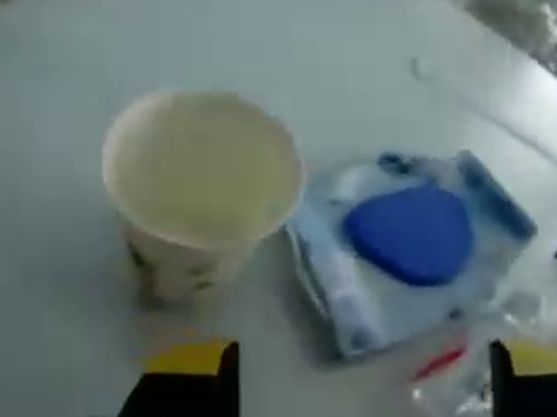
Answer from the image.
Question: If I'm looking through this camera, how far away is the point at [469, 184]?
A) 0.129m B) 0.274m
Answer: B

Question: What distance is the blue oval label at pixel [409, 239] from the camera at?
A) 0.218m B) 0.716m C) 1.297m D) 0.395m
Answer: A

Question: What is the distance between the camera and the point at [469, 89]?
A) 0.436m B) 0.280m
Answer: A

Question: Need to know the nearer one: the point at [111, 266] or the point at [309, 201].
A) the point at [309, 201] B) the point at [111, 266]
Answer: B

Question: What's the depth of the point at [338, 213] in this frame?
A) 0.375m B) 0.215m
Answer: B

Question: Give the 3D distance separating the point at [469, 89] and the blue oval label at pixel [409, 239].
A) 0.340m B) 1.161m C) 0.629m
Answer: A

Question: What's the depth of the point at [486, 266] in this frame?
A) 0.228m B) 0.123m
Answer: A

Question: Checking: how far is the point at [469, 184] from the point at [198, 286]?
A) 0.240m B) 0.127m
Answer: A

